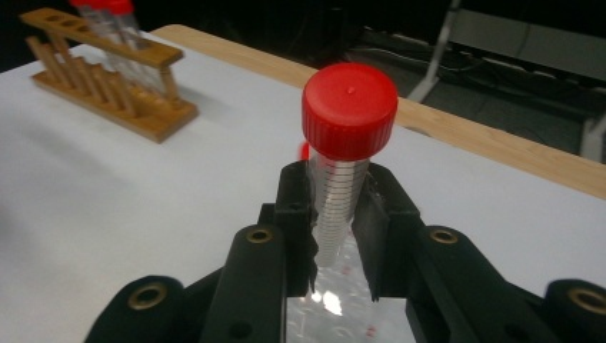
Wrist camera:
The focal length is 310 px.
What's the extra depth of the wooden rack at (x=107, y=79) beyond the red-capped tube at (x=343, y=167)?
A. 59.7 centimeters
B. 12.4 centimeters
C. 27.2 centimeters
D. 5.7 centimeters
C.
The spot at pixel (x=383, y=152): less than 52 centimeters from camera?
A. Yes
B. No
A.
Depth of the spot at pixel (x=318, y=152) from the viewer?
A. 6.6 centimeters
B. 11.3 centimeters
A.
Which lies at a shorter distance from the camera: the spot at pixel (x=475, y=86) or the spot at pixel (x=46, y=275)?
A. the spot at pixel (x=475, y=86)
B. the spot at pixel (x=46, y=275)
B.
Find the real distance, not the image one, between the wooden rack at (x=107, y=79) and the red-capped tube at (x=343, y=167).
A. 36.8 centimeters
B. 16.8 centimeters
A.
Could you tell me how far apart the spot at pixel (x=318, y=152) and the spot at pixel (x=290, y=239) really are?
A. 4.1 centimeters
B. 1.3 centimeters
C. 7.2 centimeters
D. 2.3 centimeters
D.
